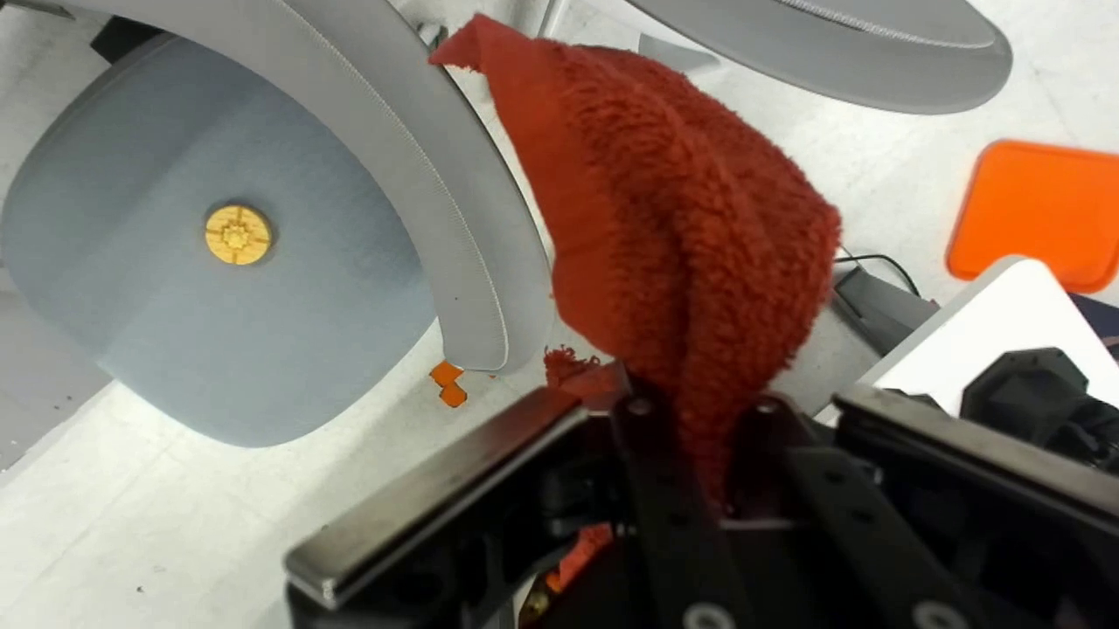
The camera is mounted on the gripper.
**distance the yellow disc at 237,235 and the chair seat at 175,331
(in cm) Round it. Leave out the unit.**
16

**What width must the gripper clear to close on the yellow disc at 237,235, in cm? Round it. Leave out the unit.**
8

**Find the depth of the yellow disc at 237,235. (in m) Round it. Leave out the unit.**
0.76

